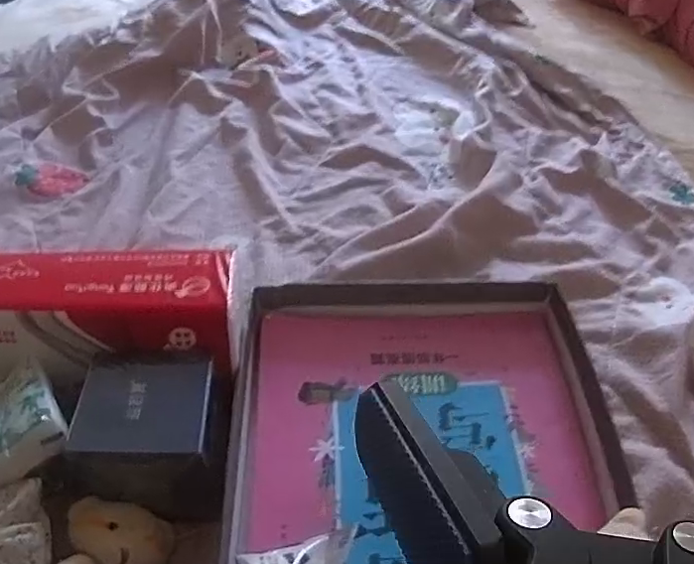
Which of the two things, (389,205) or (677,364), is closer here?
(677,364)

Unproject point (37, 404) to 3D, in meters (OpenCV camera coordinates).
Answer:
(-0.162, 0.070, 0.295)

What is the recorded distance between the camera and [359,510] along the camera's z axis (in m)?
0.331

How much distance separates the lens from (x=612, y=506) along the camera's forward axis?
0.329 meters

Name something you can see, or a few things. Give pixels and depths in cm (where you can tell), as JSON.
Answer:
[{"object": "pink book", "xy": [431, 409]}, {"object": "green-white tissue pack", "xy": [14, 424], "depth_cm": 28.6}, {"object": "red-white tissue box", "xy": [98, 315], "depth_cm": 33.3}, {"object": "dark blue box", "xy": [138, 414], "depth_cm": 30.5}]

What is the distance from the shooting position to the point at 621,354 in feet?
1.377

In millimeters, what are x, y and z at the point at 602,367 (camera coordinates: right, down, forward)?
(187, 63, 414)

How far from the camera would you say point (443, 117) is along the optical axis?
67.6 cm

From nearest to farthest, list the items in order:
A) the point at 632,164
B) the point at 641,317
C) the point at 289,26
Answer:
the point at 641,317, the point at 632,164, the point at 289,26

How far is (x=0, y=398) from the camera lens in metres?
0.314

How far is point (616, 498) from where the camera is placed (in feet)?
1.071

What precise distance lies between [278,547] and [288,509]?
0.024 meters

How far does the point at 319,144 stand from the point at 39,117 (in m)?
0.341

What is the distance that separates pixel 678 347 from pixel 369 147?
361 millimetres

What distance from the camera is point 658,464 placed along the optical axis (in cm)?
34.3

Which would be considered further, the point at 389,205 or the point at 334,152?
the point at 334,152

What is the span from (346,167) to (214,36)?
12.12 inches

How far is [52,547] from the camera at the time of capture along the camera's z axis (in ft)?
0.972
